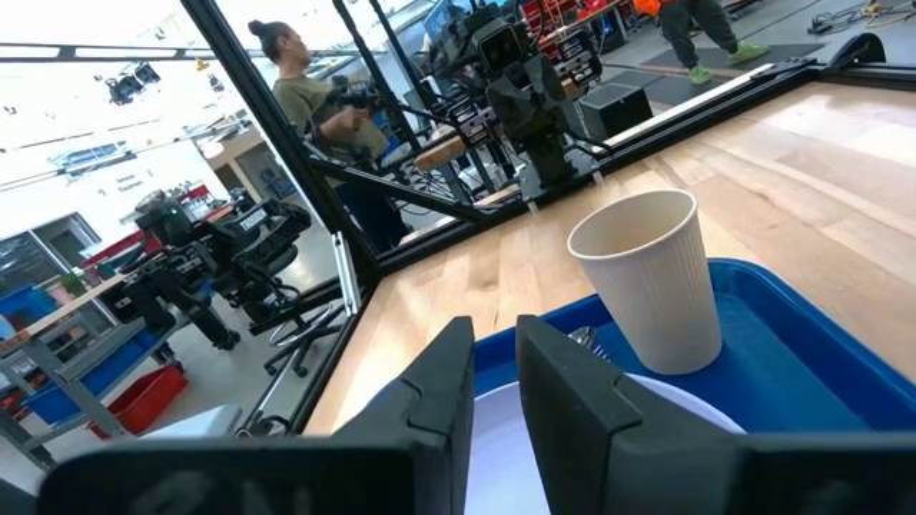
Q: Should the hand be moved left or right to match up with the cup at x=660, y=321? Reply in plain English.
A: Aligning the TCP with the cup at x=660, y=321 requires a shift to the right.
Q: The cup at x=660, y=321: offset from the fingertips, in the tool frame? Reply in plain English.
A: The hand-frame displacement from the fingertips to the cup at x=660, y=321 is 116 millimeters right, 83 millimeters down and 159 millimeters forward.
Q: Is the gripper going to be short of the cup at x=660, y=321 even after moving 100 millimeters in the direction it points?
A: yes
